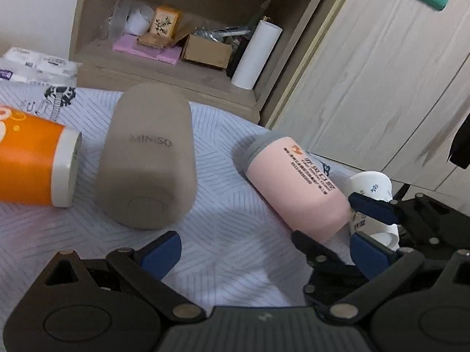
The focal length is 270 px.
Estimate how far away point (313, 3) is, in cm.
46.4
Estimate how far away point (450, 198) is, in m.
0.990
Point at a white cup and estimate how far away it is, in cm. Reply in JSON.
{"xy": [139, 20], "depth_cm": 58.1}
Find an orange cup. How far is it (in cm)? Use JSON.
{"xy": [44, 175], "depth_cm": 12.9}
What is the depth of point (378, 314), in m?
0.055
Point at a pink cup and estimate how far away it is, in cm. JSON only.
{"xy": [311, 204], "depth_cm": 23.1}
